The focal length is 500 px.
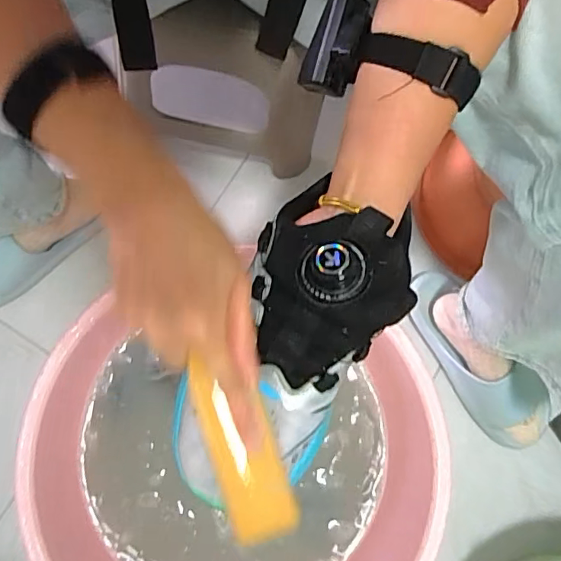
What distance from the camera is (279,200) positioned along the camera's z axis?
30.48 inches

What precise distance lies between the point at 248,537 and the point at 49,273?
0.527 m

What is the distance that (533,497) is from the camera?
74.8cm

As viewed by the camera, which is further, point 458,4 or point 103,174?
point 458,4

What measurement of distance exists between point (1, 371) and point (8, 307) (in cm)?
9.0

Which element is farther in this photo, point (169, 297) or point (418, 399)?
point (418, 399)

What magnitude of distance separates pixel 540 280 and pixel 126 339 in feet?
1.555

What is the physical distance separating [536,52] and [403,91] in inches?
4.13

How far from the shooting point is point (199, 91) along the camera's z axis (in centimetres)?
73.0

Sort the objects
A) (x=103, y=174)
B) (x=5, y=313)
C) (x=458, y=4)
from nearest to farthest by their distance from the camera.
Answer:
1. (x=103, y=174)
2. (x=458, y=4)
3. (x=5, y=313)

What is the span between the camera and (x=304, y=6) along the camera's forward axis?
1.400 ft

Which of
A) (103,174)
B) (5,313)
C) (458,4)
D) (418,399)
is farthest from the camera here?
(5,313)

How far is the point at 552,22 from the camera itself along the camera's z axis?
1.100 feet

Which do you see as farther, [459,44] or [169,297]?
[459,44]

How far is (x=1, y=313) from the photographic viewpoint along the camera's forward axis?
2.243ft

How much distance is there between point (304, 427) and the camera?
13.00 inches

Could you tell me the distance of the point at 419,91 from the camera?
1.038 ft

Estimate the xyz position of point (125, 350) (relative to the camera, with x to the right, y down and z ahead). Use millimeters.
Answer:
(-205, 89, 638)

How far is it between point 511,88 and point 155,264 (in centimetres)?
28.4

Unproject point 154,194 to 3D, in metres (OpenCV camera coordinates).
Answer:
(-0.070, -0.047, 0.267)

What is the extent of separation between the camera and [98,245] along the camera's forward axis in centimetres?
71.7

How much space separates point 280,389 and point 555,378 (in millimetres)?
388

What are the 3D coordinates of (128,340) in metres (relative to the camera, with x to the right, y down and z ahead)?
(-0.201, 0.077, 0.638)
